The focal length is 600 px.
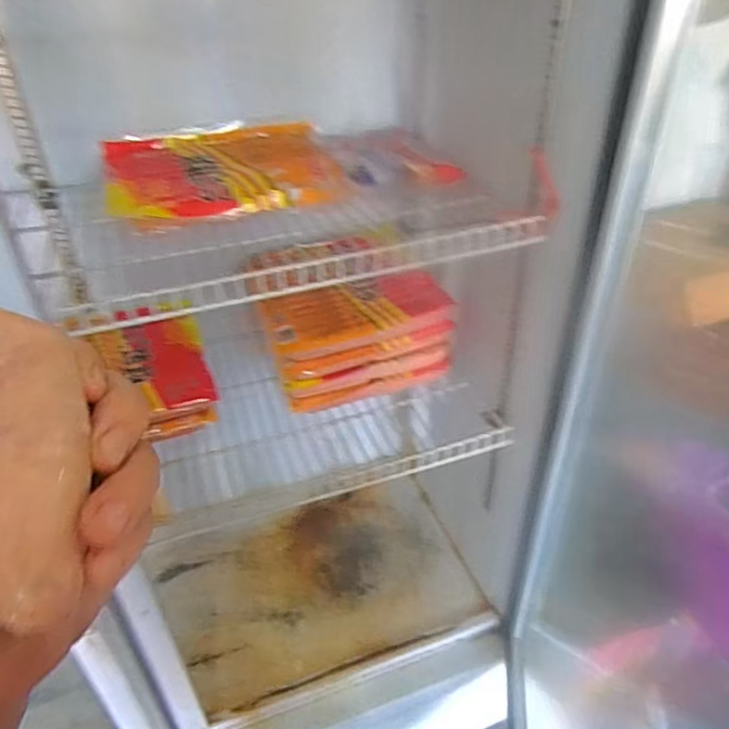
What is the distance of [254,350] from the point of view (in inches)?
40.39

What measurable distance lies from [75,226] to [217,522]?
66.5cm

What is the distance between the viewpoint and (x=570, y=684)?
115.8 centimetres

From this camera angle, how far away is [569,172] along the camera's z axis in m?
0.639

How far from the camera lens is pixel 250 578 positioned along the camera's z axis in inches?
46.30

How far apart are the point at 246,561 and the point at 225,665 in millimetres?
225

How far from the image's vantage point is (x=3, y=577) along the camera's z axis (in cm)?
15.6

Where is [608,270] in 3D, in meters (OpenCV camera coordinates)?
(0.251, -0.097, 0.615)

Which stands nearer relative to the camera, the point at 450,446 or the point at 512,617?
the point at 450,446

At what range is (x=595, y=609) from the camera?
3.740 ft

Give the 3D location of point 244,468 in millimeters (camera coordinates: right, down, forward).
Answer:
(-173, 151, 866)

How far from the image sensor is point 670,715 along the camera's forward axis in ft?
3.515

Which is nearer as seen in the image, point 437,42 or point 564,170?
point 564,170

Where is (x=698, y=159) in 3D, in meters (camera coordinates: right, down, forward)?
(0.778, -0.478, 1.394)

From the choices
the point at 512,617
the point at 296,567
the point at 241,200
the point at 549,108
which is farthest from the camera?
the point at 296,567

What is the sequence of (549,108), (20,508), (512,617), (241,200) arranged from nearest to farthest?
(20,508)
(549,108)
(241,200)
(512,617)

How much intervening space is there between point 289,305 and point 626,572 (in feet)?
2.581

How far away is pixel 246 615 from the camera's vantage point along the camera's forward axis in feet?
3.623

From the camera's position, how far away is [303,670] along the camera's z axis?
1.039 m

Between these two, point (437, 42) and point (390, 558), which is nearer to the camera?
point (437, 42)

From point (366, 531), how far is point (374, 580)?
111mm

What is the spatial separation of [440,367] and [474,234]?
343 mm

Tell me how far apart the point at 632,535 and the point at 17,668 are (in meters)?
1.093
